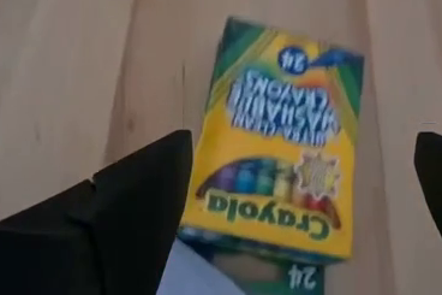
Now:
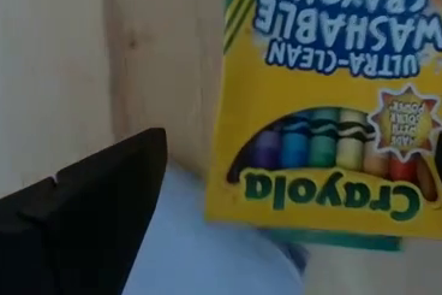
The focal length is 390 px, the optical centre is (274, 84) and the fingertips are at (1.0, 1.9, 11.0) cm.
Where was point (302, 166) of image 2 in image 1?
[250, 192]
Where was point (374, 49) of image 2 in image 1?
[298, 126]
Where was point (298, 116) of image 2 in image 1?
[249, 160]
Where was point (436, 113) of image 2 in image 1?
[337, 168]
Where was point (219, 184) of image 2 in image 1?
[190, 198]
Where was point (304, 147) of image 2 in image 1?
[252, 180]
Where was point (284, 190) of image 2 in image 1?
[235, 208]
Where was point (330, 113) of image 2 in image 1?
[270, 162]
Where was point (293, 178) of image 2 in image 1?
[243, 201]
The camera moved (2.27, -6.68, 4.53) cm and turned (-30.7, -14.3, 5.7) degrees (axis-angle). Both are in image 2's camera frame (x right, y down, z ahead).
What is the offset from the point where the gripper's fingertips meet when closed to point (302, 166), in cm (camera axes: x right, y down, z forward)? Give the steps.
Match in image 1: (250, 192)
Lens distortion: small
Corrected for the turn = (250, 192) rotated by (30.7, 14.3, -5.7) degrees = (351, -26)
Shift in y = -26 - 166 = -192 px
Pixels from centre = -26 - 84 = -110 px
Depth = (focal length * move down - pixels from centre * move ahead) / shift = (390 * (-6.68) - (-110) * 4.53) / (-192) = (-2605.2 - (-498.3)) / (-192) = -2106.9 / (-192) = 11.0 cm
Right of the camera = (x - centre x) * depth / focal length = (302 - 274) * 11.0 / 390 = 0.8 cm
Down from the camera = (y - centre y) * depth / focal length = (166 - 84) * 11.0 / 390 = 2.3 cm
From the fingertips = (right, down, depth) - fingertips = (0.8, 2.3, 11.0) - (1.0, 1.9, 11.0) = (-0.2, 0.4, 0.0) cm
Between the fingers? yes
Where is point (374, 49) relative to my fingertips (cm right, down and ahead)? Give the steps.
Match in image 1: (298, 126)
Lens distortion: small
Corrected for the turn = (298, 126) rotated by (30.7, 14.3, -5.7) degrees = (402, -108)
Shift in y = -108 - 49 = -157 px
Pixels from centre = -108 - 84 = -192 px
Depth = (focal length * move down - pixels from centre * move ahead) / shift = (390 * (-6.68) - (-192) * 4.53) / (-157) = (-2605.2 - (-869.76)) / (-157) = -1735.44 / (-157) = 11.1 cm
Right of the camera = (x - centre x) * depth / focal length = (374 - 274) * 11.1 / 390 = 2.8 cm
Down from the camera = (y - centre y) * depth / focal length = (49 - 84) * 11.1 / 390 = -1.0 cm
From the fingertips = (right, down, depth) - fingertips = (2.8, -1.0, 11.1) - (1.0, 1.9, 11.0) = (1.8, -2.9, 0.1) cm
Between the fingers? no
